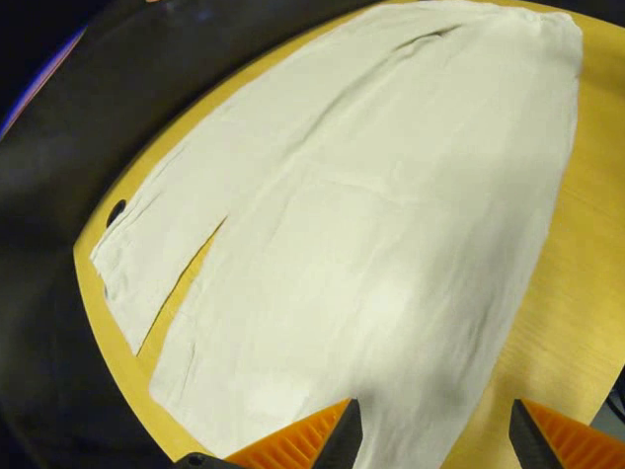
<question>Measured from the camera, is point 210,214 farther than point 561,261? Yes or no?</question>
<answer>yes</answer>
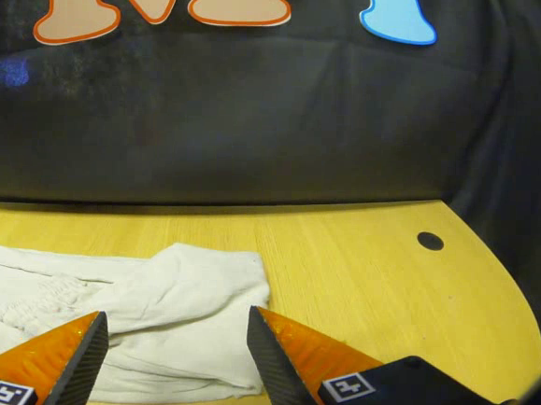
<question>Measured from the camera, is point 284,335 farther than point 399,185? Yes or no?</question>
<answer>no</answer>
